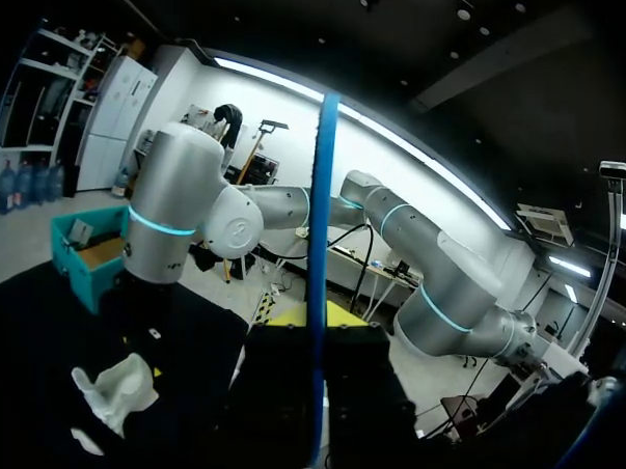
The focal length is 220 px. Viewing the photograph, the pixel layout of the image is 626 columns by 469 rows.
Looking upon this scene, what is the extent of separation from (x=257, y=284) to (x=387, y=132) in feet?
8.524

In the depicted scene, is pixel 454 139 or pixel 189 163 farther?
pixel 454 139

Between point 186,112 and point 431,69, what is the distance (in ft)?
12.532

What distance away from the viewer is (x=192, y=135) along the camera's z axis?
0.194 meters

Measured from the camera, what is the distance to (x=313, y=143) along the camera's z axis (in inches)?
116.57

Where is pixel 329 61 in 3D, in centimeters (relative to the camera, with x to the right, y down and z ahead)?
(23.2, -246.8, 240.9)

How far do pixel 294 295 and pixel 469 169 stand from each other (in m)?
3.375

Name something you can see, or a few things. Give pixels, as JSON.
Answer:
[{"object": "insole", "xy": [123, 392]}]

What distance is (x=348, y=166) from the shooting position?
3023 millimetres

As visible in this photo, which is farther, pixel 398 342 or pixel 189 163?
pixel 398 342

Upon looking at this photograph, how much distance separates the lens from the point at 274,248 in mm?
3275

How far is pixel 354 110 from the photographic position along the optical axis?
2.423m

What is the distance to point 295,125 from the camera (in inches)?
114.57

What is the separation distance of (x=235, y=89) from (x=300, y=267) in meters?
3.106

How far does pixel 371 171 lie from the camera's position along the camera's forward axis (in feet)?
10.009

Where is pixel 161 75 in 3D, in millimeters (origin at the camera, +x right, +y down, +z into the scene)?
(-2424, -2479, 2110)

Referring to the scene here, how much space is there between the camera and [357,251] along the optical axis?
3262mm
